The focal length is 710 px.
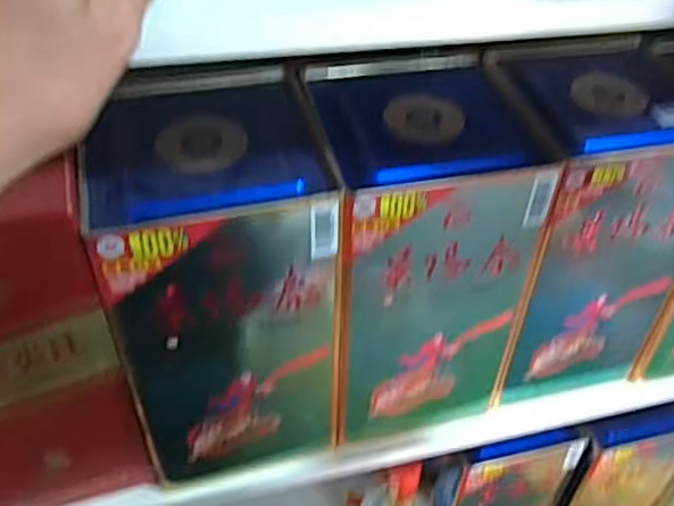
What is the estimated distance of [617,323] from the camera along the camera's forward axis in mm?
584

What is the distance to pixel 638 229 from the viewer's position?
1.639ft

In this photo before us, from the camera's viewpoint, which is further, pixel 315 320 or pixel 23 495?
pixel 23 495

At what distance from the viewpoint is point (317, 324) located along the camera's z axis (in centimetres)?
47.7

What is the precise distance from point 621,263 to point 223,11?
13.40 inches

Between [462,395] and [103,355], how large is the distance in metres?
0.285

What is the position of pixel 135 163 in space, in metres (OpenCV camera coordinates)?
(-0.117, -0.052, 0.425)

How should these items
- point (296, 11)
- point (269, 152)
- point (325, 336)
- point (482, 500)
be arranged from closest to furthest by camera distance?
1. point (296, 11)
2. point (269, 152)
3. point (325, 336)
4. point (482, 500)

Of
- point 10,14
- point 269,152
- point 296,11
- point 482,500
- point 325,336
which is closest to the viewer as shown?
point 10,14

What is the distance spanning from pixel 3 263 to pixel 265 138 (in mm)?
161

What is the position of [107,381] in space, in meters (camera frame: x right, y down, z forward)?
(-0.146, 0.082, 0.468)

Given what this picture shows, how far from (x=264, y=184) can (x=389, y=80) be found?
15.5 centimetres

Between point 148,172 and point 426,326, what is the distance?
22.2cm

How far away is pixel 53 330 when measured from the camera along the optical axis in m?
0.427

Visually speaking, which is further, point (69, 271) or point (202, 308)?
point (202, 308)

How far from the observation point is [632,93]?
0.492 metres

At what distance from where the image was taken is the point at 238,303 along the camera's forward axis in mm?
439

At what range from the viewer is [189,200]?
15.64 inches

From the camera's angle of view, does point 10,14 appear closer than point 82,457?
Yes

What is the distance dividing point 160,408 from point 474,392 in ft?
0.825

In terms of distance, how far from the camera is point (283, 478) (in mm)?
591

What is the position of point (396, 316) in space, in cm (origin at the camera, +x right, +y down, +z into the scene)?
(4.1, 4.4, 49.2)

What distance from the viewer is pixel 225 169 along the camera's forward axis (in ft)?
1.382
